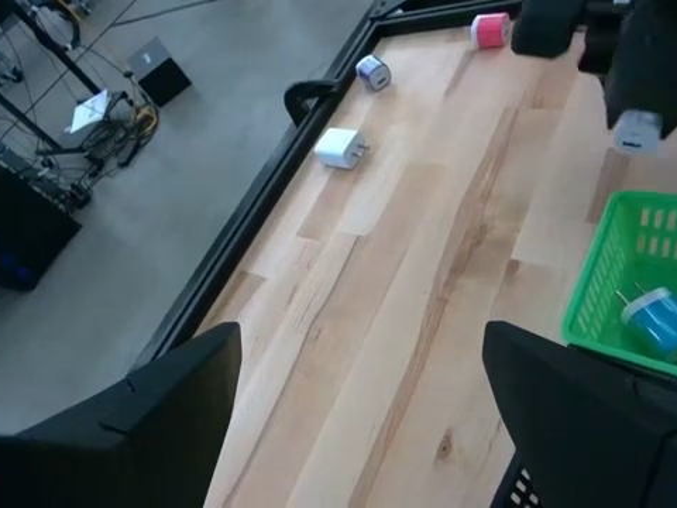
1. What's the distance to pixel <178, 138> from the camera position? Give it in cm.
approx. 273.1cm
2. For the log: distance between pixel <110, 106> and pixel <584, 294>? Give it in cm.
approx. 345.8cm
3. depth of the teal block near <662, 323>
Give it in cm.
approx. 26.9cm
